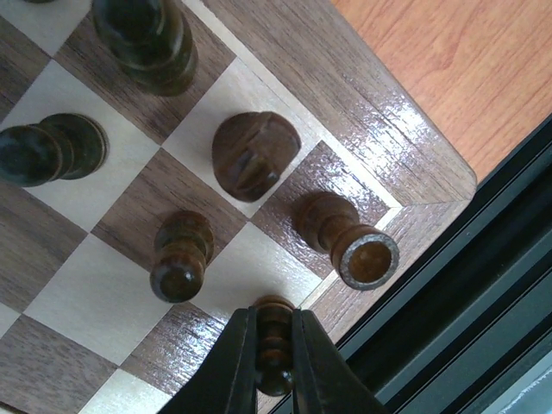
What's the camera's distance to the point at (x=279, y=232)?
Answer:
About 98 millimeters.
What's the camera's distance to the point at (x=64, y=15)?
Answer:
About 75 millimeters.
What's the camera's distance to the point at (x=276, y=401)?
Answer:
About 114 millimeters.
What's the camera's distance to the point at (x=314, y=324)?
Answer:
About 80 millimeters.
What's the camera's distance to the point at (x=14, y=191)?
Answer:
About 83 millimeters.
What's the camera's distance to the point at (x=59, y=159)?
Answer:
About 62 millimeters.
